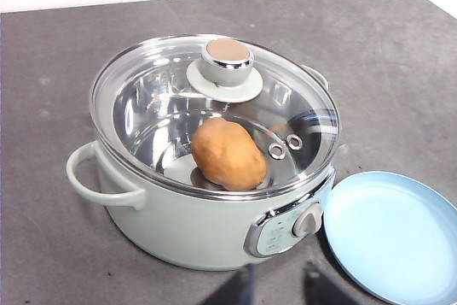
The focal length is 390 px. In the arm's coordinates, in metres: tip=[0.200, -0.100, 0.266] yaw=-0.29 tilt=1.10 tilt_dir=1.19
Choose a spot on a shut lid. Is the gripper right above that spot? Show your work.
Shut lid: pixel (213, 102)
Spot straight below the gripper: below the image
Offset right in the image ≈ -0.043 m
Offset up in the image ≈ 0.235 m
Image right, in the arm's axes = (cos(yaw), sin(yaw)) = (cos(-0.29), sin(-0.29)) = (0.958, -0.286)
Image up, in the arm's axes = (-sin(yaw), cos(yaw)) = (0.286, 0.958)
Move = offset right · image right + offset up · image up = -0.043 · (0.958, -0.286) + 0.235 · (0.286, 0.958) = (0.026, 0.237) m
Target = tip + move = (0.200, -0.100) + (0.026, 0.237) = (0.226, 0.137) m
Length of the move = √(0.026² + 0.237²) = 0.238 m
Lined up (within 0.02 m)? 0.238 ≥ 0.02, so no
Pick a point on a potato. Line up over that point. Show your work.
Potato: pixel (228, 154)
Spot straight below the gripper: below the image
Offset right in the image ≈ -0.025 m
Offset up in the image ≈ 0.224 m
Image right, in the arm's axes = (cos(yaw), sin(yaw)) = (cos(-0.29), sin(-0.29)) = (0.958, -0.286)
Image up, in the arm's axes = (-sin(yaw), cos(yaw)) = (0.286, 0.958)
Move = offset right · image right + offset up · image up = -0.025 · (0.958, -0.286) + 0.224 · (0.286, 0.958) = (0.040, 0.222) m
Target = tip + move = (0.200, -0.100) + (0.040, 0.222) = (0.240, 0.122) m
Length of the move = √(0.040² + 0.222²) = 0.226 m
Lined up before moving (within 0.02 m)? 0.226 ≥ 0.02, so no
